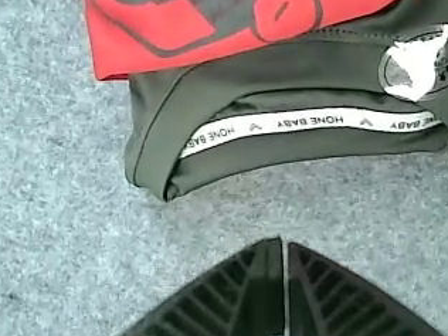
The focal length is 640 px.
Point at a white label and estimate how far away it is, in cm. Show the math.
Pixel: (217, 132)
Edge pixels: (188, 139), (429, 112)
Size in the image = √((429 − 188)² + (139 − 112)²) = 243 px
Real size ≈ 9.7 cm
Depth = focal length × real size ÷ size in the image = 640 × 9.7 ÷ 243 = 25.5 cm
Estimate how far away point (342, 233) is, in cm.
27.9
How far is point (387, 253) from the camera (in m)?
0.275
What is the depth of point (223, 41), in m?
0.234
